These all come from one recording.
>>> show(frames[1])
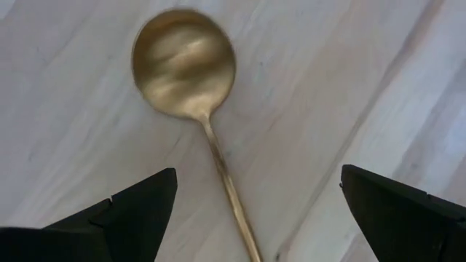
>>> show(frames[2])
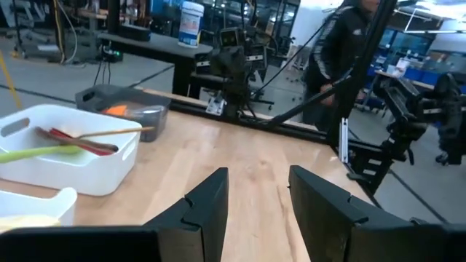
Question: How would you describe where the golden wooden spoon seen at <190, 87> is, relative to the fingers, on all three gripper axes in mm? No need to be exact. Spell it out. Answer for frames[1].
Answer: Left thirty-two millimetres / up thirty-seven millimetres / forward eighteen millimetres.

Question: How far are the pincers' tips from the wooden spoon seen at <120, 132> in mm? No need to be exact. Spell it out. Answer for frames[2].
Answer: Three hundred ninety-one millimetres.

